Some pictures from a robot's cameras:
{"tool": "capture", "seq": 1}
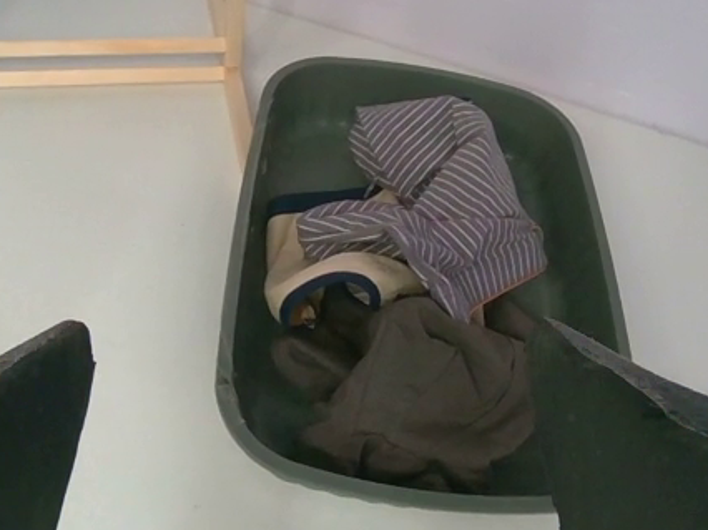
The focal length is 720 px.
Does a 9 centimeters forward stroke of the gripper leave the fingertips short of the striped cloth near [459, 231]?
yes

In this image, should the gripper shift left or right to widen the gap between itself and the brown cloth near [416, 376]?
left

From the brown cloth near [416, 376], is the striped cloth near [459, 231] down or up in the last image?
up

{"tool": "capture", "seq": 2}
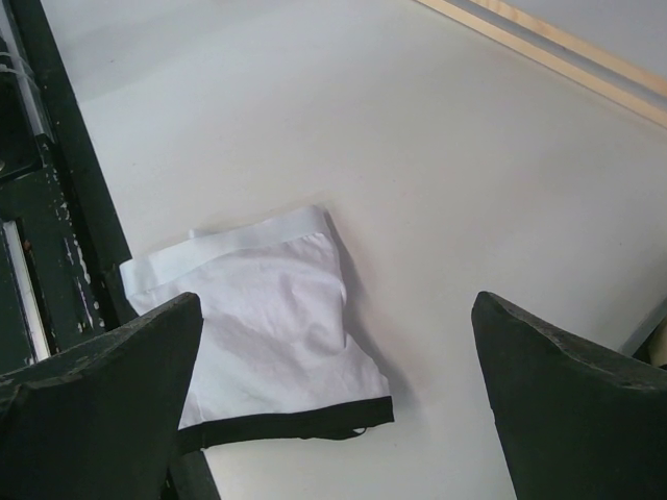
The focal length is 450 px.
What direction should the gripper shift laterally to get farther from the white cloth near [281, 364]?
right

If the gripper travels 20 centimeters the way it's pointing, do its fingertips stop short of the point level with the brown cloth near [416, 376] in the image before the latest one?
no

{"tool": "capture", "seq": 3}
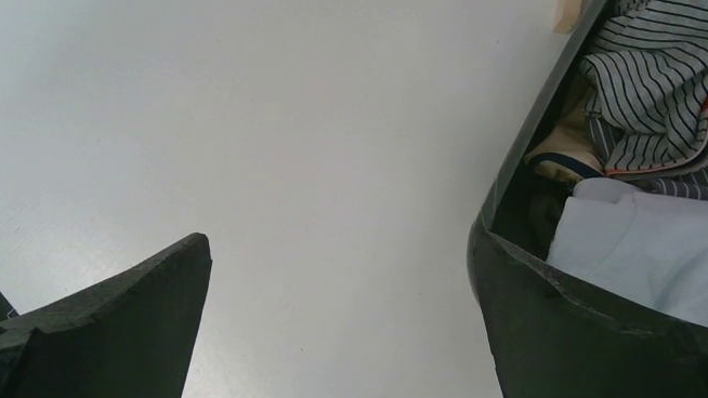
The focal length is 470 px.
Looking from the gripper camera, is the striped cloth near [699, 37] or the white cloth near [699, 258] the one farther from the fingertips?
striped cloth

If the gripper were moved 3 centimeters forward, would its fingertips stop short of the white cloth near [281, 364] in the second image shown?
yes

